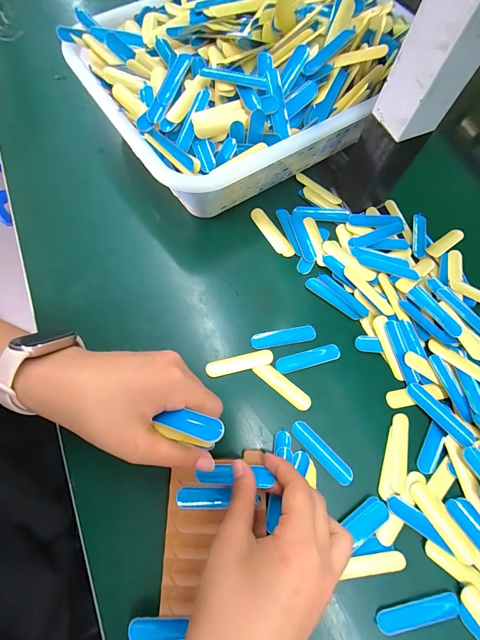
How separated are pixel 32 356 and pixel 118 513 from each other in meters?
0.151

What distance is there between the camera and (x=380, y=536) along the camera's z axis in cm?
23.3

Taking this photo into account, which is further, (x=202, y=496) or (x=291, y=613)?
(x=202, y=496)

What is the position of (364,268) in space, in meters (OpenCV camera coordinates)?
(0.130, -0.053, 0.309)

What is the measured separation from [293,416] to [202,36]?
37.4 cm

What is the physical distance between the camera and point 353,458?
0.256m

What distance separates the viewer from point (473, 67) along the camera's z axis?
0.210 m

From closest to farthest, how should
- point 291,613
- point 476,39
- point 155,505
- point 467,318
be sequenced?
point 291,613, point 476,39, point 155,505, point 467,318

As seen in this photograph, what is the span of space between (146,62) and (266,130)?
141 millimetres

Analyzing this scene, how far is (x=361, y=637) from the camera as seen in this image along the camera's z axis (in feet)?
0.708

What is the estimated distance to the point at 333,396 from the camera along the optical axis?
27.3 cm

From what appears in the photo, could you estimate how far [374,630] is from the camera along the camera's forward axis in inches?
8.55

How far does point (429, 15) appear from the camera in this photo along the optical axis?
0.640 ft

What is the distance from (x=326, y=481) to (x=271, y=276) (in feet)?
0.643

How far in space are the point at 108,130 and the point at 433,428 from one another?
19.06 inches

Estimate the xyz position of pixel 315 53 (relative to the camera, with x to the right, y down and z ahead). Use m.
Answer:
(0.071, -0.250, 0.280)

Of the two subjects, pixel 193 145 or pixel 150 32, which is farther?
pixel 150 32

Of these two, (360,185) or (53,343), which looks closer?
(53,343)

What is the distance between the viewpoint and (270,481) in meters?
0.224

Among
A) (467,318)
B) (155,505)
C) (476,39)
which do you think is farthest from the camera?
(467,318)

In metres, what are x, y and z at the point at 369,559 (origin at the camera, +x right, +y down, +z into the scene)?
(0.099, 0.185, 0.230)

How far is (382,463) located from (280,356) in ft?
0.406

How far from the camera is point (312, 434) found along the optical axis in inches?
10.26
